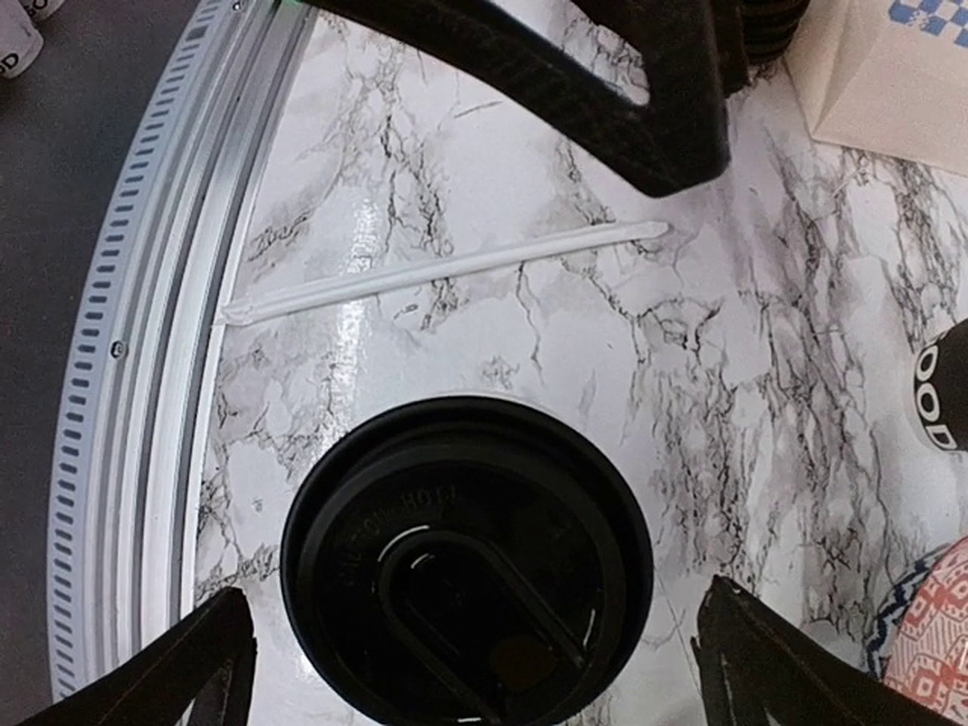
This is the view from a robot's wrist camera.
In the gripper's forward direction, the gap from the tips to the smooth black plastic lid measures 1.1 cm.
